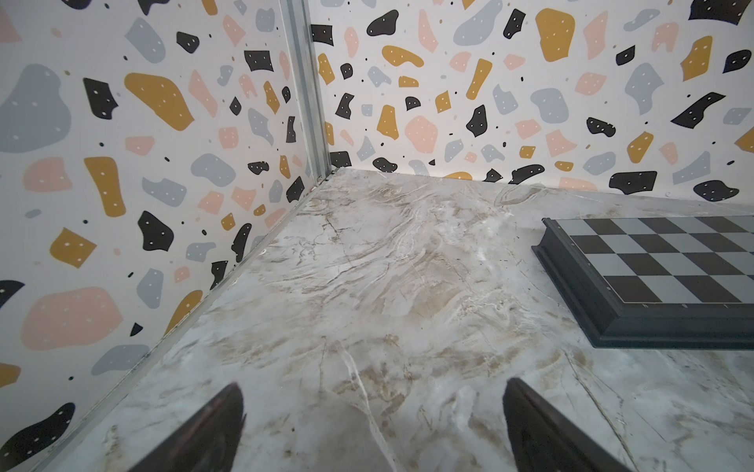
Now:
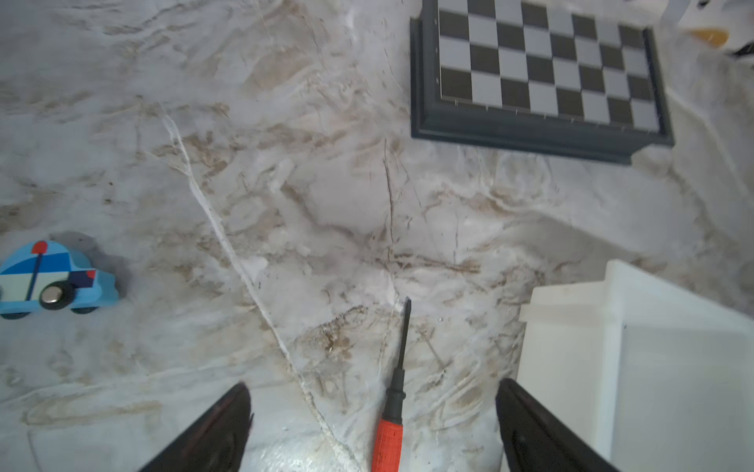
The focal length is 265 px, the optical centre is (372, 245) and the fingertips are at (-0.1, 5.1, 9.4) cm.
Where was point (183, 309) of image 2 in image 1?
out of view
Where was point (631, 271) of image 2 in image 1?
out of view
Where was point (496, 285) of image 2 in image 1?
out of view
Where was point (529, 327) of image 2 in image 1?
out of view
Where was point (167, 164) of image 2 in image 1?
[346, 402]
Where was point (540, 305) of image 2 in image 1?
out of view
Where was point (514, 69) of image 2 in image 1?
[683, 268]
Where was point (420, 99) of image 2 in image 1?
[583, 307]
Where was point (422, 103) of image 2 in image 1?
[588, 310]
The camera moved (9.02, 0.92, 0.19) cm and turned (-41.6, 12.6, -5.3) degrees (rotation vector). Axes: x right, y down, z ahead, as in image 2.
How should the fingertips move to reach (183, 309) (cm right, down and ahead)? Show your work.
Match in image 1: out of view, so can't triangulate
Depth ≈ 18.9 cm
Right of the camera ≈ -13.5 cm
Down from the camera ≈ 4.3 cm
From the fingertips = (right, down, depth) − fingertips = (-13.5, 4.3, 18.9) − (-0.1, 5.1, 9.4) = (-13.4, -0.8, 9.5) cm
Between the fingers? no
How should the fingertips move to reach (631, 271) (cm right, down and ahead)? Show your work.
Match in image 1: out of view, so can't triangulate
Depth ≈ 16.4 cm
Right of the camera = (x − centre x) × depth / focal length = (631 − 372) × 16.4 / 265 = 16.0 cm
Down from the camera = (y − centre y) × depth / focal length = (271 − 245) × 16.4 / 265 = 1.6 cm
From the fingertips = (right, down, depth) − fingertips = (16.0, 1.6, 16.4) − (-0.1, 5.1, 9.4) = (16.1, -3.5, 7.0) cm
Between the fingers? no
